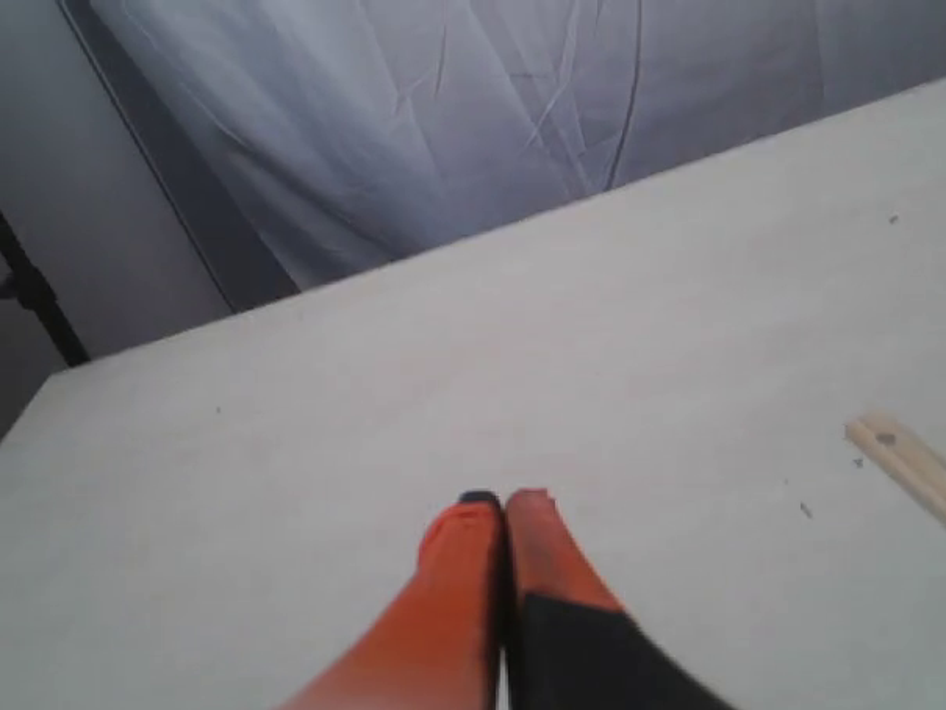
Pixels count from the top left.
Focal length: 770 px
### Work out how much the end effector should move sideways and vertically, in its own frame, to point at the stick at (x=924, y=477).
18.0 centimetres right; 9.9 centimetres down.

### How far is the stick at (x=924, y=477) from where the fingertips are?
27.9 centimetres.

